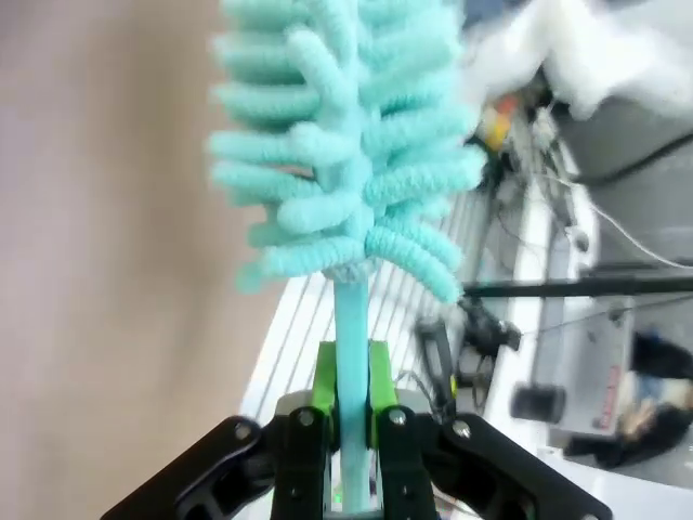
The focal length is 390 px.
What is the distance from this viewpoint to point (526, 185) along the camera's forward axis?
84.9cm

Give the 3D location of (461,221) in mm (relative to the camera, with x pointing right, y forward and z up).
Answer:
(241, 801, 94)

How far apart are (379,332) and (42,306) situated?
0.494m

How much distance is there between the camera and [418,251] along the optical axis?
0.331 feet

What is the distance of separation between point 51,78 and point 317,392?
298mm

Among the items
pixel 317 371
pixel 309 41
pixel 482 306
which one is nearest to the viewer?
pixel 309 41

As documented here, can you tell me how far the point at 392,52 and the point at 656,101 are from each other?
0.631 meters

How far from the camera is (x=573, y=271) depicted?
1006mm

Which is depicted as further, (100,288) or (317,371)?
(100,288)

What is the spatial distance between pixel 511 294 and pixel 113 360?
0.467 m

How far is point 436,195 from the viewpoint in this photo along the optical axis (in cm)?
10.2

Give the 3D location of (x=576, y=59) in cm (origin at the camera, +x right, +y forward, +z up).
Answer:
(33.4, 44.8, 30.1)

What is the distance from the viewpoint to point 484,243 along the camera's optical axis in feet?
2.798

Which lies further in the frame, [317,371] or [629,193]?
[629,193]

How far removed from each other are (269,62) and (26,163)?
0.236 metres

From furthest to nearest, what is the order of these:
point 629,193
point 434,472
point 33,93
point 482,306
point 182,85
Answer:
point 629,193
point 482,306
point 182,85
point 33,93
point 434,472

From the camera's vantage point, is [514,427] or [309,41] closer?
[309,41]

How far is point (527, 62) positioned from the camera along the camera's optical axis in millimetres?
548

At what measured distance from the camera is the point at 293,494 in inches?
3.00

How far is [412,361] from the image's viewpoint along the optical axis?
671mm

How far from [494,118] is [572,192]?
0.407m

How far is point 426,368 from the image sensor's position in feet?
2.279

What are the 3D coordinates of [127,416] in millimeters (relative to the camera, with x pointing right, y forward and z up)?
(-163, 246, -112)
